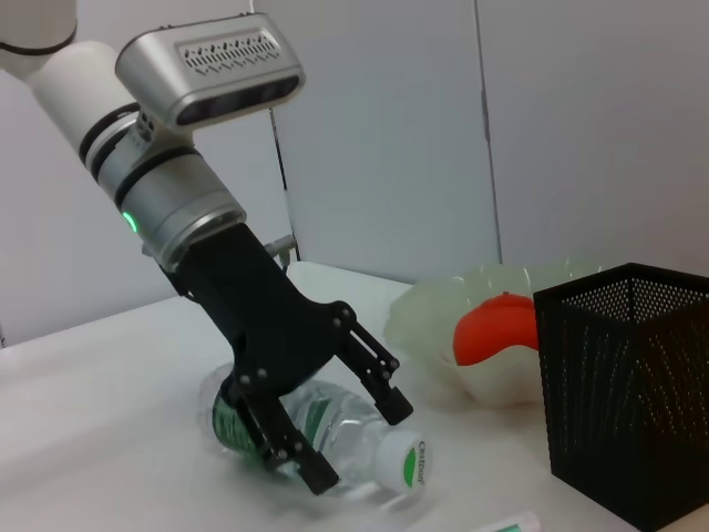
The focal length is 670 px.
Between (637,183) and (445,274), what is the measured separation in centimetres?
26.8

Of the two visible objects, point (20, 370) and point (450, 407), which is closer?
point (450, 407)

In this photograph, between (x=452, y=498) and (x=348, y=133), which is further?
(x=348, y=133)

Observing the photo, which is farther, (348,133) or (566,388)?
(348,133)

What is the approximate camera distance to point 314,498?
0.406 meters

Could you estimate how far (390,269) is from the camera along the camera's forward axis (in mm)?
843

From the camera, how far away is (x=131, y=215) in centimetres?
36.8

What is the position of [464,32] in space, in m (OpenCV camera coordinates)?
(0.097, -0.220, 0.633)

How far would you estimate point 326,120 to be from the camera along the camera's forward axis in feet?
2.825

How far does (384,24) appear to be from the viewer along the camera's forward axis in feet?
2.362

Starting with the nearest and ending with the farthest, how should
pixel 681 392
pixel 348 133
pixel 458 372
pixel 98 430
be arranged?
pixel 681 392 < pixel 458 372 < pixel 98 430 < pixel 348 133

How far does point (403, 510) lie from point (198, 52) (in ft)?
0.866

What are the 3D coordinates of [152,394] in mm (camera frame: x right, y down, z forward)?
(-187, 113, 602)

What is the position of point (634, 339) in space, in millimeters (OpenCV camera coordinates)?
(122, 32, 303)

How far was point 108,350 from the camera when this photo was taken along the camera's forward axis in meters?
0.739

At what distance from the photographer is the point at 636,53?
50.1 cm

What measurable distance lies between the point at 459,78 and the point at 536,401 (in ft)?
1.110

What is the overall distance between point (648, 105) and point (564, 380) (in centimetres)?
25.7

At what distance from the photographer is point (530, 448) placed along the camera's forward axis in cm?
42.3

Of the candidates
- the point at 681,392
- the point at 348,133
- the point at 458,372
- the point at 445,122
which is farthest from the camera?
the point at 348,133

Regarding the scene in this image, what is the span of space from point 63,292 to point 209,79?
2.137ft

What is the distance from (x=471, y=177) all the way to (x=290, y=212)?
1.271 ft

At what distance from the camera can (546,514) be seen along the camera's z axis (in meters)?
0.358
